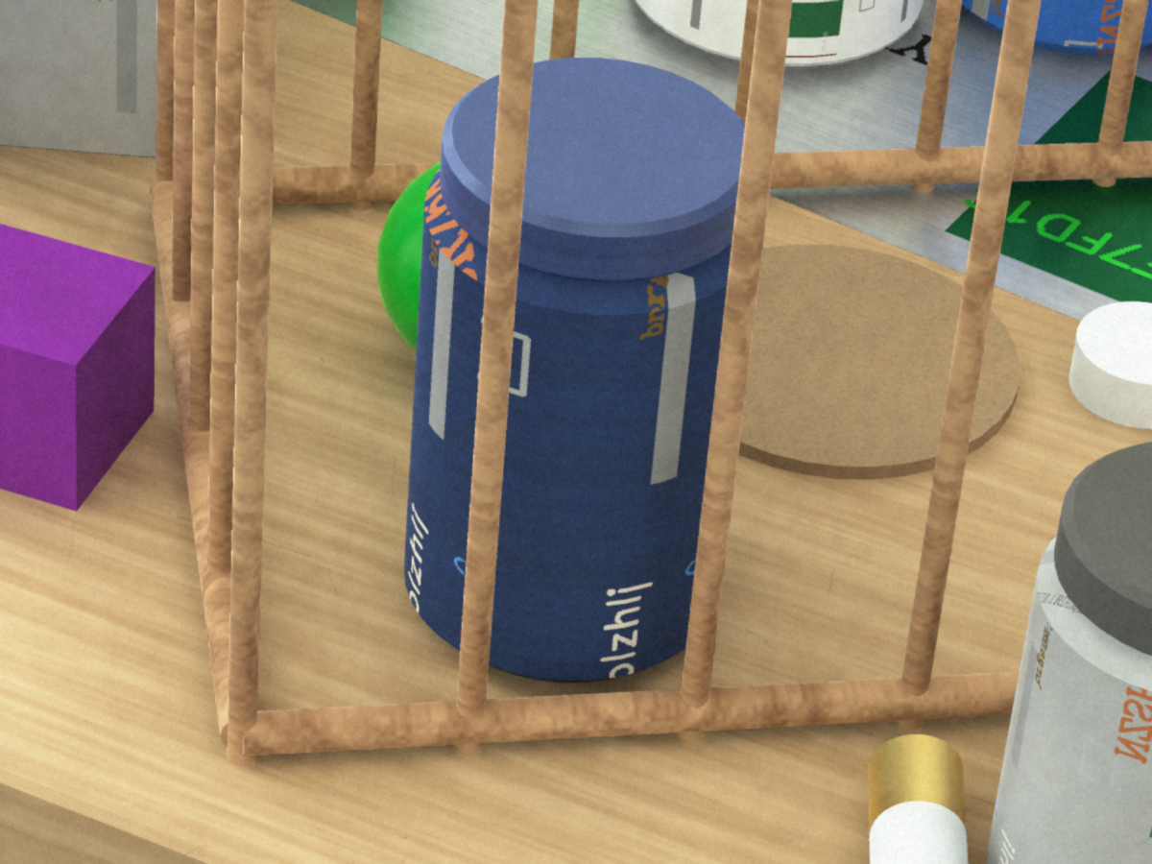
the battery at [917, 803] distance from viewpoint = 34.7 in
the jar at [578, 366] distance from viewpoint = 34.3 in
the coaster at [860, 365] distance from viewpoint = 40.6 in
the spot at pixel [767, 407] distance from viewpoint = 40.0 in
the spot at pixel [488, 737] distance from viewpoint = 35.8 in
